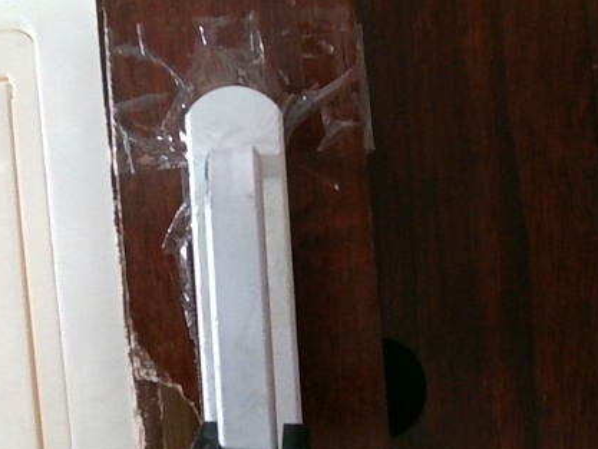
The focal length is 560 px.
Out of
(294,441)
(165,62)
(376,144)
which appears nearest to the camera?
(294,441)

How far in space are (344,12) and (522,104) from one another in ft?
0.291

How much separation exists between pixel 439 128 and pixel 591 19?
76mm

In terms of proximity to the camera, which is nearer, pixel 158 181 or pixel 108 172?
pixel 158 181

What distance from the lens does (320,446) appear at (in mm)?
177

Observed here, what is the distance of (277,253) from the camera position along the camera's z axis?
0.502 feet

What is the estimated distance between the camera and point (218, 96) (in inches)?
6.31

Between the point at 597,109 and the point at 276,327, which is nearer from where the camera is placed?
the point at 276,327

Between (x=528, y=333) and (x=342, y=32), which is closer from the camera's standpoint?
(x=342, y=32)

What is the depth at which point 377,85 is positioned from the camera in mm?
221

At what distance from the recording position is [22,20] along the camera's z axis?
0.227 meters

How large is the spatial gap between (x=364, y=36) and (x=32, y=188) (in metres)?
0.147

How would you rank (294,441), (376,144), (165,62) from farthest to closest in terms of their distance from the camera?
(376,144), (165,62), (294,441)

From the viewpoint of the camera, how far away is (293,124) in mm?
178

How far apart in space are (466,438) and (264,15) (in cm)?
17.5

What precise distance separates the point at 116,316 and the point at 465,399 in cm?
14.5

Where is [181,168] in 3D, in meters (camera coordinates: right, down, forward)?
(-0.037, -0.018, 0.177)

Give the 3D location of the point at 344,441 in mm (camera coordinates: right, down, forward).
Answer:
(15, 71, 178)

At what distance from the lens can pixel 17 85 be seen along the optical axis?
226 mm

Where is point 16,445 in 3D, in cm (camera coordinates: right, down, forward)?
(-11.8, 9.2, 22.4)

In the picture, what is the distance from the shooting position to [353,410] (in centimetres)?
17.9

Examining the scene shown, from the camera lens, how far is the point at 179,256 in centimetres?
17.7

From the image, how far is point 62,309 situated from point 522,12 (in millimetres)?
221
